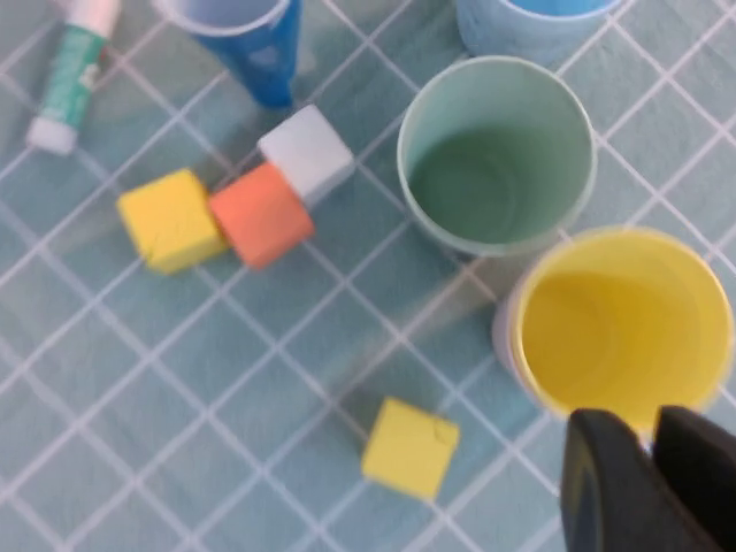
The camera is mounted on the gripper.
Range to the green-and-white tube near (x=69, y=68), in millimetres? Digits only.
337
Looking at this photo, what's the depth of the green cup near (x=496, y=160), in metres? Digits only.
0.348
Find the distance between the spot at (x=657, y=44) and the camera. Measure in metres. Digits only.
0.362
